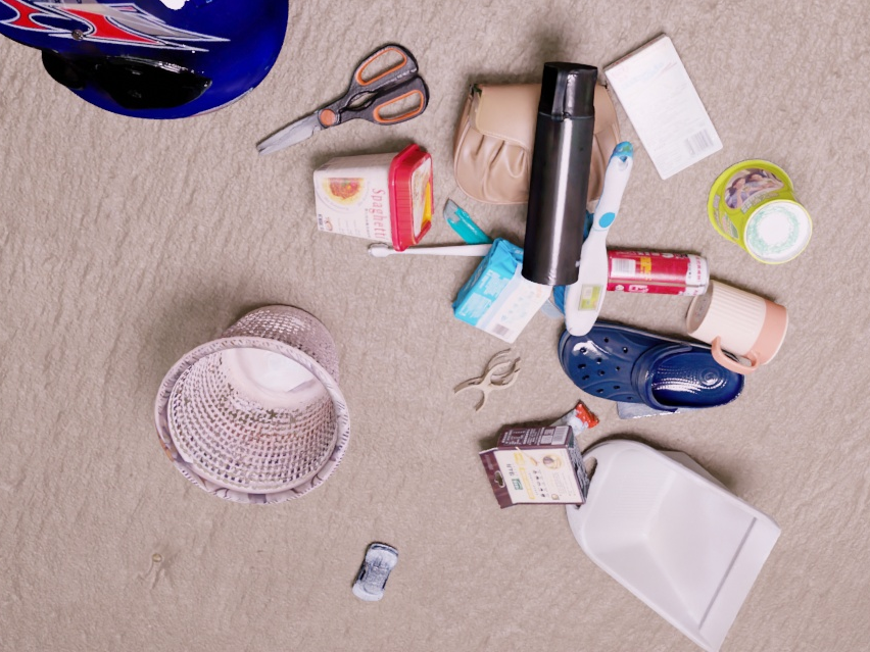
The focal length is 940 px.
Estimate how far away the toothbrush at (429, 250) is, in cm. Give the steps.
Opposite edges: (367, 249), (490, 249)
Real span across the view ≈ 15.7 cm
Span in pixels = 490 - 367 = 123 px
Depth = focal length · real span / span in pixels = 940 · 15.7 / 123 = 120.0 cm
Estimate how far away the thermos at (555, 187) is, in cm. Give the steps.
Opposite edges: (570, 62), (549, 285)
Real span across the view ≈ 24.8 cm
Span in pixels = √((570 - 549)² + (285 - 62)²) = 224 px
Depth = focal length · real span / span in pixels = 940 · 24.8 / 224 = 104.1 cm
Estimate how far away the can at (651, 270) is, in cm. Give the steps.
Opposite edges: (607, 269), (709, 276)
Real span across the view ≈ 13.0 cm
Span in pixels = √((709 - 607)² + (276 - 269)²) = 102 px
Depth = focal length · real span / span in pixels = 940 · 13.0 / 102 = 119.8 cm
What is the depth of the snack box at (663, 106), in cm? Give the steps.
Opposite edges: (633, 50), (695, 163)
Real span across the view ≈ 15.6 cm
Span in pixels = √((695 - 633)² + (163 - 50)²) = 129 px
Depth = focal length · real span / span in pixels = 940 · 15.6 / 129 = 113.7 cm
